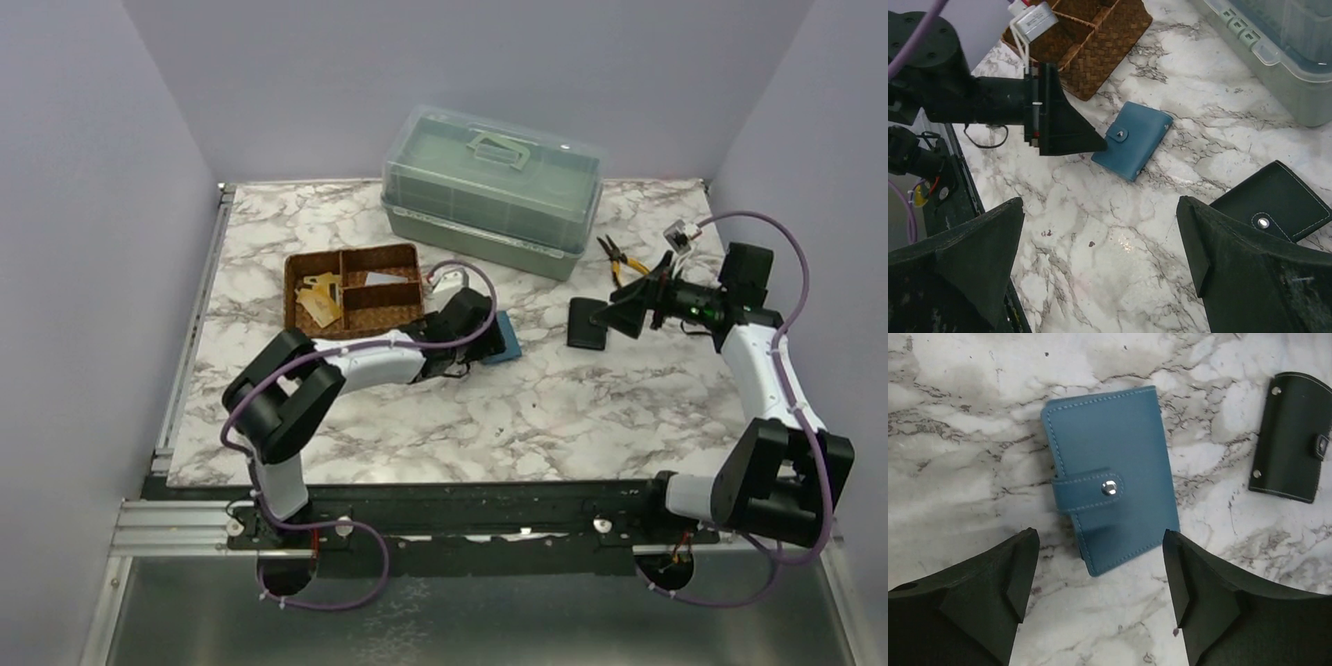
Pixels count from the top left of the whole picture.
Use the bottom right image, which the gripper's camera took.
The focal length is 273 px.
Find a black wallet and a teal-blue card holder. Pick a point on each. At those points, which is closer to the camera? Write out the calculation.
Black wallet: at (1294, 444), depth: about 23.7 cm
Teal-blue card holder: at (1110, 479), depth: about 16.1 cm
Depths: 16.1 < 23.7
Answer: teal-blue card holder
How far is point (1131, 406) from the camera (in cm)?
16.3
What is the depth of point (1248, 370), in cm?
23.0
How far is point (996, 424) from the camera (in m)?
0.149
